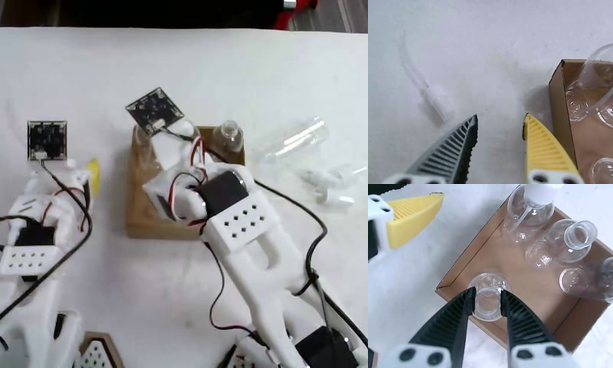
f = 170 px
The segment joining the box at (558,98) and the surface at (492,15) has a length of 6.1 in.
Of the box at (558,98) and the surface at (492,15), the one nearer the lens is the box at (558,98).
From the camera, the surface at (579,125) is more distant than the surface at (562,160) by 4.0 in.
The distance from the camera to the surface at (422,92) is 7.9 in.
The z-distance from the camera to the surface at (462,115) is 7.5 in.
